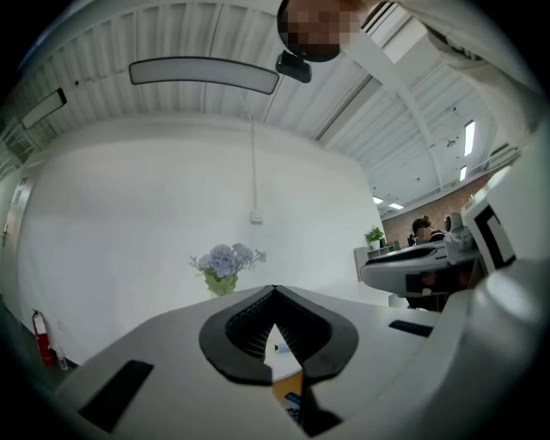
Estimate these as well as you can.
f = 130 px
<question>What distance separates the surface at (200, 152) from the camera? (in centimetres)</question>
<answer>About 92.9cm</answer>
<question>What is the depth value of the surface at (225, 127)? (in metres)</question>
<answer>About 1.108m</answer>
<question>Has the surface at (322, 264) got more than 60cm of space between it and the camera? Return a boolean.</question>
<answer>True</answer>
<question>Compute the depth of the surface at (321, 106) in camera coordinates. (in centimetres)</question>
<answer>About 116.6cm</answer>
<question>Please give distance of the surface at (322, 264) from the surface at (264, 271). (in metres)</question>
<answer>About 0.526m</answer>
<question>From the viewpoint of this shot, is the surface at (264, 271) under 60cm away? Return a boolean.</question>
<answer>False</answer>
